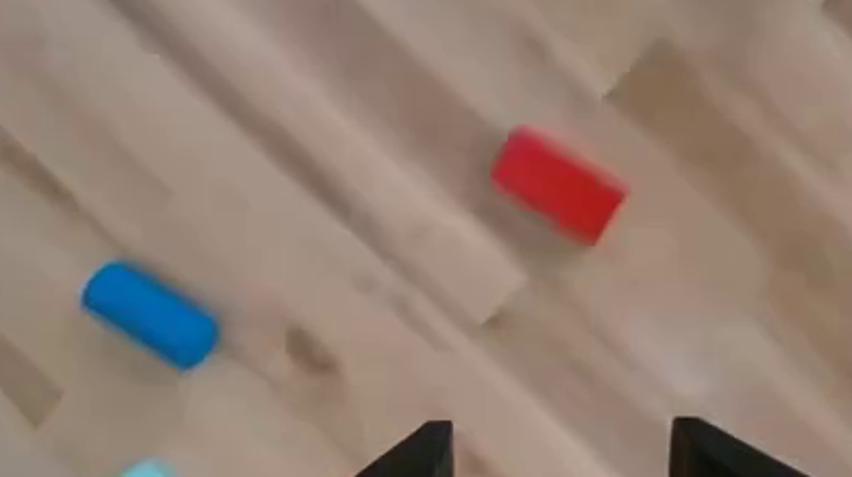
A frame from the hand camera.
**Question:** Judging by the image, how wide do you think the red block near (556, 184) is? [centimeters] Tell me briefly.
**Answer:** Close to 3.3 cm.

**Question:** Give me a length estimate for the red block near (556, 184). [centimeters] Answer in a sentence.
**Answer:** That's around 6.3 cm.

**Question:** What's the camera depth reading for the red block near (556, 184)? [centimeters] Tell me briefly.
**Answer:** Close to 33.7 cm.

